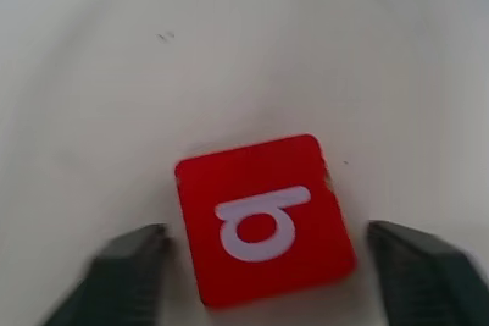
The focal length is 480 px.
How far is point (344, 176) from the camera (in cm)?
11.3
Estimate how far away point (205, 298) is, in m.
0.092
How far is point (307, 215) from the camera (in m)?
0.098
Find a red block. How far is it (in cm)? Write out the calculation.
Pixel: (267, 233)
Endpoints: (188, 237), (337, 204)
Apparent span = √((337 - 188)² + (237 - 204)²) = 153 px
Real span ≈ 3.1 cm
Distance from the camera = focal length × real span / apparent span = 480 × 3.1 / 153 = 9.7 cm
